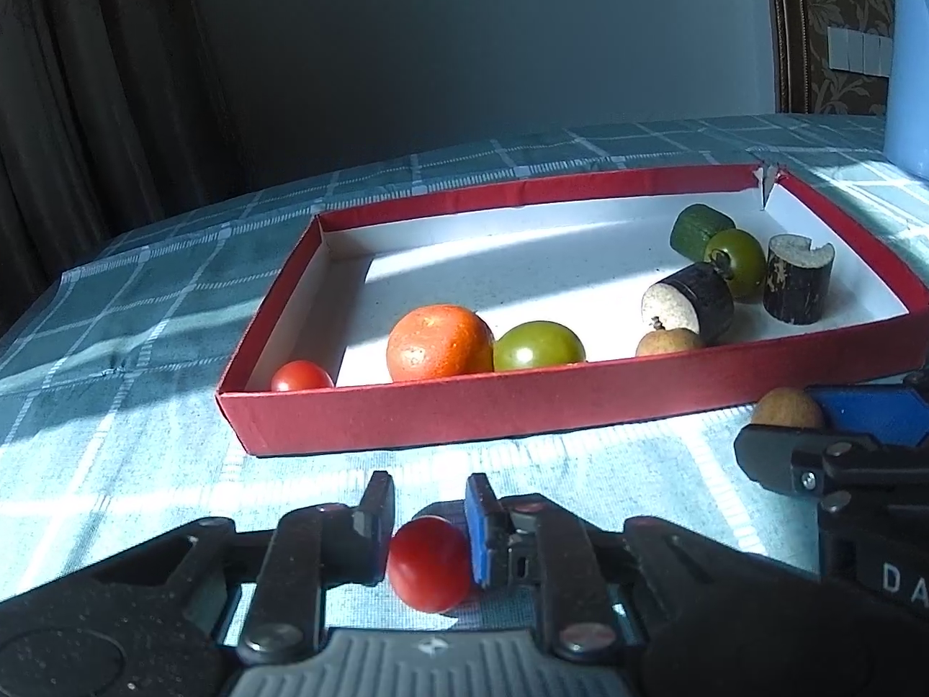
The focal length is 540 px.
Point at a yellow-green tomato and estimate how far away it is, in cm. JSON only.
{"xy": [539, 347], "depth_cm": 18.9}
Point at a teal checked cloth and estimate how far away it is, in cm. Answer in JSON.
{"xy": [87, 415], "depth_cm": 25.8}
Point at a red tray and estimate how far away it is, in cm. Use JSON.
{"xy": [577, 394], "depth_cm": 17.9}
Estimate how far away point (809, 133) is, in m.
0.49
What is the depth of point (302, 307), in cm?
29.2
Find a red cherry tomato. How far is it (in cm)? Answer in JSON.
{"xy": [431, 574], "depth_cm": 12.7}
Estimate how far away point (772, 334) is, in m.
0.22
